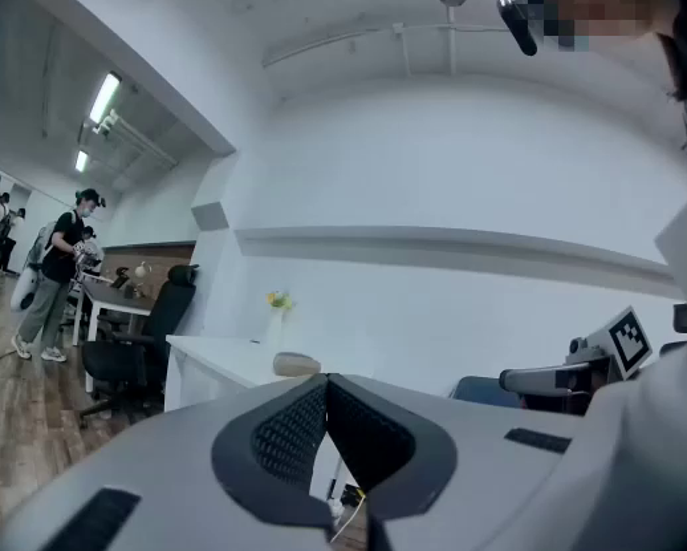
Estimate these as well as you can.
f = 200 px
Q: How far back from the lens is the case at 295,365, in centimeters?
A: 64.0 cm
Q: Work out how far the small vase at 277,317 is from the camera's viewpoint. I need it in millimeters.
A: 1095 mm
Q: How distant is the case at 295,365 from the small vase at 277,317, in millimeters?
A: 507 mm
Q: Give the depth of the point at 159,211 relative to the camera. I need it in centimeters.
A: 205.3 cm
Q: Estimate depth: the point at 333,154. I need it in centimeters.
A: 125.1 cm
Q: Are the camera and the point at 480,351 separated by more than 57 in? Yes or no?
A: No
